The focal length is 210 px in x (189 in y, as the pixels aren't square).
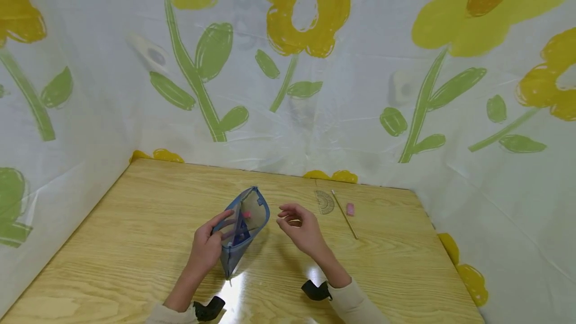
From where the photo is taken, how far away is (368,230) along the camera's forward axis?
0.625 m

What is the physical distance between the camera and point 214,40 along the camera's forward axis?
0.449 meters

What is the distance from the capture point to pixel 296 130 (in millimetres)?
610

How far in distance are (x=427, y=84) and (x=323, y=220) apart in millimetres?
494

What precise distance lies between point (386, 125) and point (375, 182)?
0.263 meters

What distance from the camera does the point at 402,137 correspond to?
644 millimetres

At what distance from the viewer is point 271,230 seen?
1.877ft

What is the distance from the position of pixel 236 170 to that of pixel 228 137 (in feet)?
0.492

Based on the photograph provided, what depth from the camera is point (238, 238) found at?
53.0 cm

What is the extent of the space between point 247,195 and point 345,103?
1.275ft

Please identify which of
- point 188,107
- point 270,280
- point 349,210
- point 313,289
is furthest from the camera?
point 349,210

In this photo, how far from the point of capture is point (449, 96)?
1.844 ft

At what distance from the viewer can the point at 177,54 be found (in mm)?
466

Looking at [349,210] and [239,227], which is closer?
[239,227]

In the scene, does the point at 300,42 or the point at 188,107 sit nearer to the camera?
the point at 300,42

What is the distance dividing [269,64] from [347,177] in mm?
488

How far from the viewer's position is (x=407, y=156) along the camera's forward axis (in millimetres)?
697

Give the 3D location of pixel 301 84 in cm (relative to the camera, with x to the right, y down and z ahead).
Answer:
(2.8, -20.7, 51.3)

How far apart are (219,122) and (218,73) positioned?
0.491 ft

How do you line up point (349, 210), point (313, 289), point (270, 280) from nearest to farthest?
point (313, 289)
point (270, 280)
point (349, 210)

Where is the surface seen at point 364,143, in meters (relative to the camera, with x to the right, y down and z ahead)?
(0.232, -0.061, 0.656)

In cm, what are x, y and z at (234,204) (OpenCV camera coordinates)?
(-13.2, 11.5, 50.8)

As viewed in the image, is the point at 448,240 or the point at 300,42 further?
the point at 448,240
